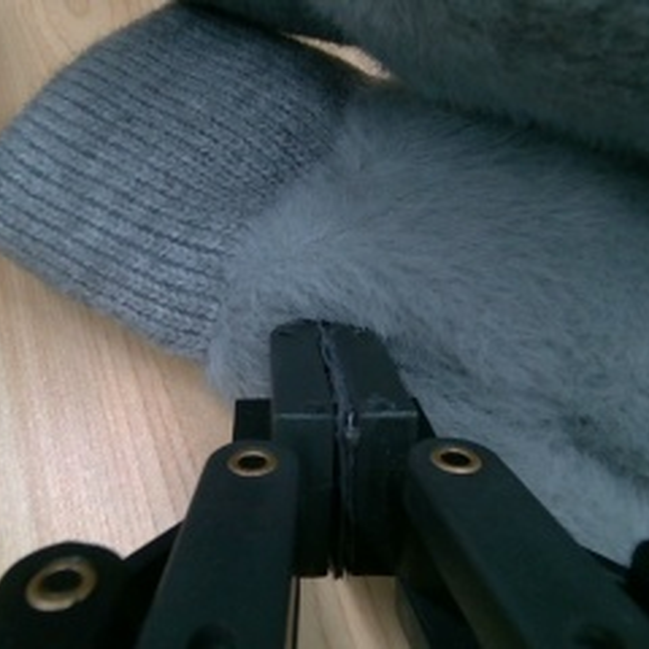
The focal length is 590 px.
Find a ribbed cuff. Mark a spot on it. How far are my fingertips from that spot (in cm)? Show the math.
Where the fingertips would meet: pixel (315, 358), depth ≈ 11.2 cm
Ribbed cuff: pixel (131, 190), depth ≈ 11.6 cm
Ahead = object depth - fingertip depth = 11.6 - 11.2 = 0.4 cm
Right of the fingertips ≈ -3.6 cm
Down from the fingertips ≈ -3.3 cm
Distance = √(ahead² + right² + down²) = √(0.4² + (-3.6)² + (-3.3)²) = 4.9 cm
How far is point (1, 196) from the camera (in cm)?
12.2
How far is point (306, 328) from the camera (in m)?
0.101
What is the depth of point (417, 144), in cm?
11.7
